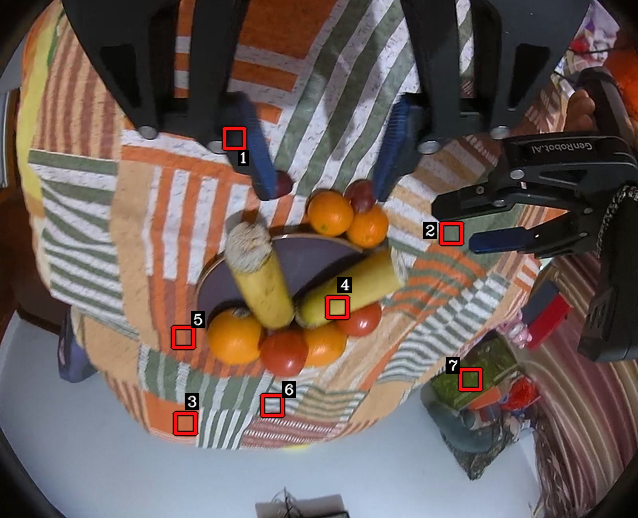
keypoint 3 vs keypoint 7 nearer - Keypoint 3
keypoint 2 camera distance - 254 mm
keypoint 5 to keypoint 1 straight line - 281 mm
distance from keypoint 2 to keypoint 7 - 1390 mm
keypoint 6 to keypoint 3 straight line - 213 mm
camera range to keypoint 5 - 262 mm
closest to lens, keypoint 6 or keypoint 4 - Keypoint 4
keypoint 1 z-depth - 73 mm
